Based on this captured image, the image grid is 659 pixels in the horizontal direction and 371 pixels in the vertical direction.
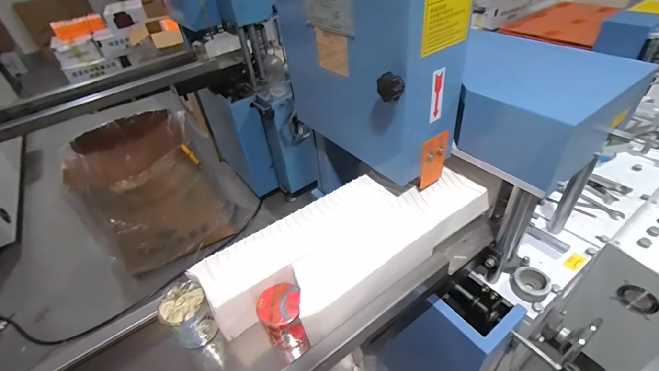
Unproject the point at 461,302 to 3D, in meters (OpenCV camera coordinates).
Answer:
(0.362, 0.320, 0.906)

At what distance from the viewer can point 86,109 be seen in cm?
130.5

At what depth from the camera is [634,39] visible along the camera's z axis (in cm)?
189.4

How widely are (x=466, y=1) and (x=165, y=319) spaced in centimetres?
72.2

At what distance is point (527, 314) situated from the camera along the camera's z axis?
0.752 meters

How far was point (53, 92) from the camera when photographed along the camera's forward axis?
4.755ft

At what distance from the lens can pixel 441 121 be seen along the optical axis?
633mm

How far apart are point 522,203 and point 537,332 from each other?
44.5cm

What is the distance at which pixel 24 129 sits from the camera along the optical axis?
1.275 meters

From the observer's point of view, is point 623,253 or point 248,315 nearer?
point 248,315

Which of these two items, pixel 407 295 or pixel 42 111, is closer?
pixel 407 295

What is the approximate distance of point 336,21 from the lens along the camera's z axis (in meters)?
0.587

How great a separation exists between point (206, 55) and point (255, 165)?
67.6 cm

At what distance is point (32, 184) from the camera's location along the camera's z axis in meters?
2.210

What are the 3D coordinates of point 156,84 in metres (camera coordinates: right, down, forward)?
(-0.775, -0.455, 1.489)

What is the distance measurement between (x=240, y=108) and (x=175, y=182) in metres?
0.498

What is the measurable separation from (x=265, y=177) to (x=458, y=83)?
1.618 metres

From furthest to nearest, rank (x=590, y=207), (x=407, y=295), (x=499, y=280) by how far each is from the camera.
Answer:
1. (x=590, y=207)
2. (x=499, y=280)
3. (x=407, y=295)

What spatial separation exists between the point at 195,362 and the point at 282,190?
1470 mm

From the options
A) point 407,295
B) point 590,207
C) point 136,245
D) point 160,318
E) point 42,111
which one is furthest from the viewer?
point 136,245

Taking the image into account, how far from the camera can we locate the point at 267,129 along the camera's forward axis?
176.2cm

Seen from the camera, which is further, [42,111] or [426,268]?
[42,111]

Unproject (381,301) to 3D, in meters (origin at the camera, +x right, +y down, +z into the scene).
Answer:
(0.099, 0.218, 0.626)
